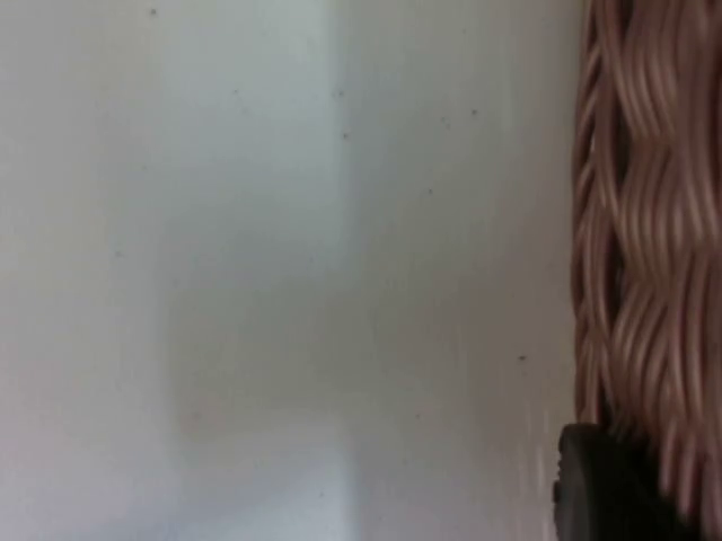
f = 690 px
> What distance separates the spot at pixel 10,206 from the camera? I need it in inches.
3.9
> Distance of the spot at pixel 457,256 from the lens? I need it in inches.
5.0
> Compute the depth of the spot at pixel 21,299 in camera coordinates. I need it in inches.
4.0
